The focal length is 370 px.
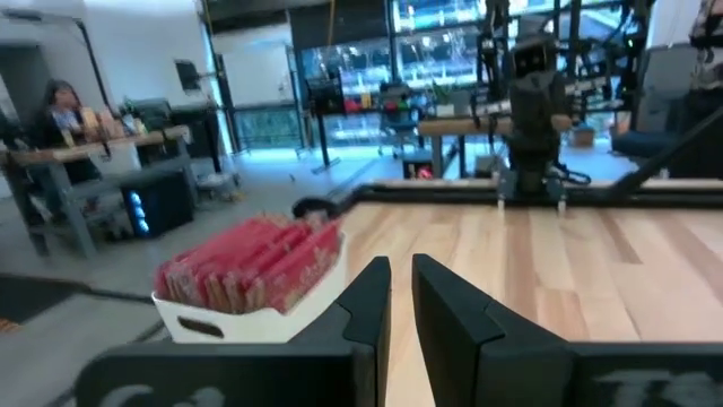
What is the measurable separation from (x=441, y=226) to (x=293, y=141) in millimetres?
4562

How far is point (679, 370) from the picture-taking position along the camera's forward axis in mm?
35

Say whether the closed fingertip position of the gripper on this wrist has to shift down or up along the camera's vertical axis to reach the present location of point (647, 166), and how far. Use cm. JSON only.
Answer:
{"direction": "up", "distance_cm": 9.3}

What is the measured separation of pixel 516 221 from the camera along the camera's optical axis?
2.167 feet

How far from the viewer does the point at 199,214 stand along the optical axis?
138.69 inches

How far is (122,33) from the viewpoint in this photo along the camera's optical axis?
12.152ft

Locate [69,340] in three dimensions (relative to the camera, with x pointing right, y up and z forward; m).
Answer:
(-1.459, -0.659, 1.786)

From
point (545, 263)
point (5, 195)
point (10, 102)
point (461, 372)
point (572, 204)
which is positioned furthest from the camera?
point (5, 195)

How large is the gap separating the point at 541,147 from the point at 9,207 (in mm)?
4979

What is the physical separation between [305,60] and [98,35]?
84.56 inches

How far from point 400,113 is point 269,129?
1.98 m

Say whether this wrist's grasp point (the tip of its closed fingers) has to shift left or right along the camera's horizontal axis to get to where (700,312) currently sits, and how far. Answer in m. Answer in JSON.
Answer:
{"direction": "right", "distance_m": 0.339}

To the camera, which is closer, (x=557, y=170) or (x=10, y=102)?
(x=557, y=170)

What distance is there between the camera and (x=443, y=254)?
1.848 ft

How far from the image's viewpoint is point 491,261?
52.9 centimetres

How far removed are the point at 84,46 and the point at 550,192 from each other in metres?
4.41

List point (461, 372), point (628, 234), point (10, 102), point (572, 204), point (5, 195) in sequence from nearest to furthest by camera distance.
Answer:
1. point (461, 372)
2. point (628, 234)
3. point (572, 204)
4. point (10, 102)
5. point (5, 195)

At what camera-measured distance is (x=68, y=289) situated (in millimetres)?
2329

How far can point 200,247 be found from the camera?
1.315 ft

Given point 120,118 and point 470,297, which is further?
point 120,118

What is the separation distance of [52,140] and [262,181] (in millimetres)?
2012

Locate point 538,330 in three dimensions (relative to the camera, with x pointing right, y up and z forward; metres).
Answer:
(0.029, -0.021, 0.061)

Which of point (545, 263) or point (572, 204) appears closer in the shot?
point (545, 263)

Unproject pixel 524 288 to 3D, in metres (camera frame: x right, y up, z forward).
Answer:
(0.200, -0.102, 0.454)

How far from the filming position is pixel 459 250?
0.57 metres

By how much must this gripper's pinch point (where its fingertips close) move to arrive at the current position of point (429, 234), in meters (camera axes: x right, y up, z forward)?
(0.104, -0.029, 0.534)

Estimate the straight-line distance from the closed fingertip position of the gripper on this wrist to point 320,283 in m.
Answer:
0.31
